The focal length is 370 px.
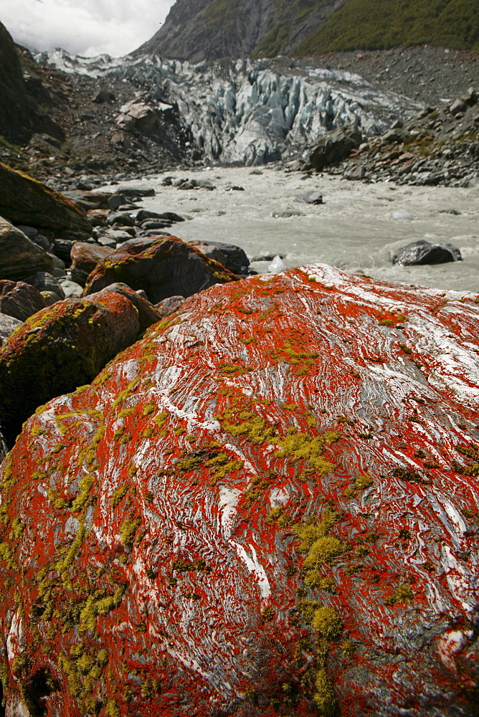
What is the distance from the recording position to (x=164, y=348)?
3996 mm

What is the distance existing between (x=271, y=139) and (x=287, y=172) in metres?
18.7

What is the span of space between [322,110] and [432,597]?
56.3m

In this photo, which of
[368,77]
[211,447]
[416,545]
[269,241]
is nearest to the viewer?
[416,545]

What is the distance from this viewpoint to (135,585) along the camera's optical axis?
7.30ft

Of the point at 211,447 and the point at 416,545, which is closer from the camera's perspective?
the point at 416,545

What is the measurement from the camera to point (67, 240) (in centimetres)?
1349

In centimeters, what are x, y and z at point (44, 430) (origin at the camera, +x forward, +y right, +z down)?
(352, -187, 69)

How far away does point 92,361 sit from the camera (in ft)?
16.4

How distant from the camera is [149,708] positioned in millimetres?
1892

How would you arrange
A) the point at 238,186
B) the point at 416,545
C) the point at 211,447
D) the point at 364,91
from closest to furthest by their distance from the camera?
the point at 416,545
the point at 211,447
the point at 238,186
the point at 364,91

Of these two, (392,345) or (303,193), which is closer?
(392,345)

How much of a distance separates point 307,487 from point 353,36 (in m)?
102

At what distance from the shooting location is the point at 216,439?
110 inches

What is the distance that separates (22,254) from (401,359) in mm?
9687

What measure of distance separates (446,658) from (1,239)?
11.0 meters

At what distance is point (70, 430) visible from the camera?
3.46 meters

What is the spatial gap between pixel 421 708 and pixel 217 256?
1159cm

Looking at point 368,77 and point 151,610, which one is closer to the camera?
point 151,610

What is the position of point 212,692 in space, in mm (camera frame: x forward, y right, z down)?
(1863, -136, 1695)

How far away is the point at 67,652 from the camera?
2.21 metres

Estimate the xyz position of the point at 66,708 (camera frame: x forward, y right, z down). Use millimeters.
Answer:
(2121, -999, 2021)

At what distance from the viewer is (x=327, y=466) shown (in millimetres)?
2451
